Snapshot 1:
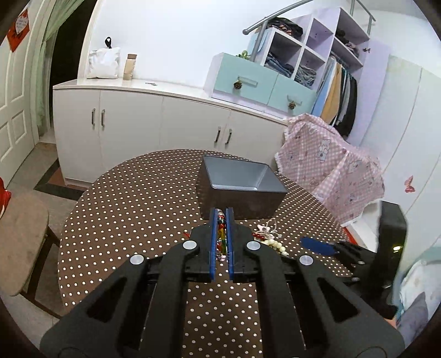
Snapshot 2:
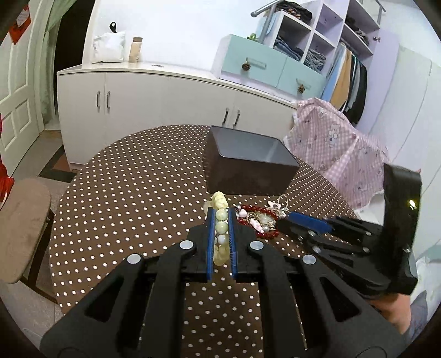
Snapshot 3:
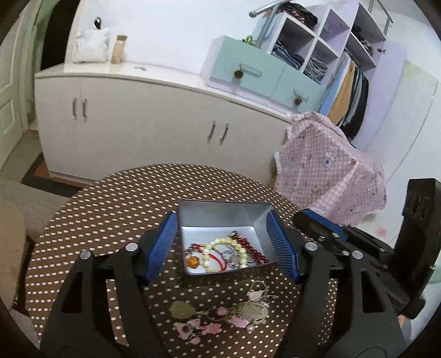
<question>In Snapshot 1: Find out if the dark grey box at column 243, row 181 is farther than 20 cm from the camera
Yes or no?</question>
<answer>Yes</answer>
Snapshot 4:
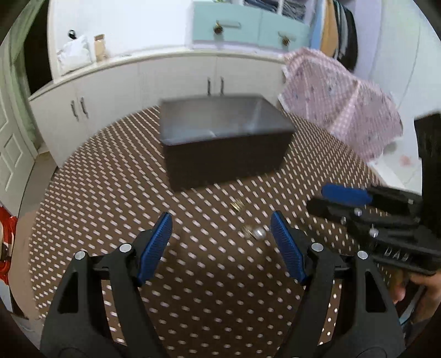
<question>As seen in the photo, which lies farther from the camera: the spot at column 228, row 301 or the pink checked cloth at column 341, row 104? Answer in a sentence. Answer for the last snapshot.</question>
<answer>The pink checked cloth at column 341, row 104 is the farther one.</answer>
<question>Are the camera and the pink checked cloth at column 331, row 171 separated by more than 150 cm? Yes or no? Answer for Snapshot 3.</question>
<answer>No</answer>
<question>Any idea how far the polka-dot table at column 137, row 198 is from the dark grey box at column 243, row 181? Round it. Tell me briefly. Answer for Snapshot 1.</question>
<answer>21 cm or so.</answer>
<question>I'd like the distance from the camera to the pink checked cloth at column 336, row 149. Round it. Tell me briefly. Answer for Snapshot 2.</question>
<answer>Around 73 cm.</answer>
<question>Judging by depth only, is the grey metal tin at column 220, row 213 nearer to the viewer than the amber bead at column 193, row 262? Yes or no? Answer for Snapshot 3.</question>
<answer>No</answer>
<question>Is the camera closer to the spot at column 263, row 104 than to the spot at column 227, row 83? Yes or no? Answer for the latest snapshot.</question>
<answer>Yes</answer>
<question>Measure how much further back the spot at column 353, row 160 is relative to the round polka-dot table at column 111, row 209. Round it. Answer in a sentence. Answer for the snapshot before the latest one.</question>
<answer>Depth difference is 38 cm.</answer>
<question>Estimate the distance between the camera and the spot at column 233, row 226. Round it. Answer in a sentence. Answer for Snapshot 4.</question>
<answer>The spot at column 233, row 226 sits about 16 cm away.</answer>
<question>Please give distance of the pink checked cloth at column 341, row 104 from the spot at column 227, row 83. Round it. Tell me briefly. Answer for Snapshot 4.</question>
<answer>Just about 57 cm.</answer>
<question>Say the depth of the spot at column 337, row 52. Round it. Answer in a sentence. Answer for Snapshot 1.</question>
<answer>That's 95 cm.</answer>
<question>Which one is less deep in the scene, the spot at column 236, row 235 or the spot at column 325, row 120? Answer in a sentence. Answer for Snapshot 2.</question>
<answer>It's the spot at column 236, row 235.</answer>
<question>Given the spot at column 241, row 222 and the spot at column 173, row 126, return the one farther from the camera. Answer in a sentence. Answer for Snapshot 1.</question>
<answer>The spot at column 173, row 126 lies farther out.</answer>
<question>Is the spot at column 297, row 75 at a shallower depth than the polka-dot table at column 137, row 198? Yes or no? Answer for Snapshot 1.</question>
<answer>No</answer>
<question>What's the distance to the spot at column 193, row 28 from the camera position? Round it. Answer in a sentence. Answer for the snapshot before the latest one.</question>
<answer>The camera is 81 cm from the spot at column 193, row 28.</answer>
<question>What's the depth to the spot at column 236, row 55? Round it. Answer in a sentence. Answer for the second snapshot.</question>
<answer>The spot at column 236, row 55 sits about 80 cm away.</answer>
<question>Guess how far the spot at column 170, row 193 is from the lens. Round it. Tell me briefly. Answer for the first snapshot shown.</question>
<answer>About 29 cm from the camera.</answer>
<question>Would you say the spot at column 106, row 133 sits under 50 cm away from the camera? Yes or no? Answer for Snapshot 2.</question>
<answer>No</answer>
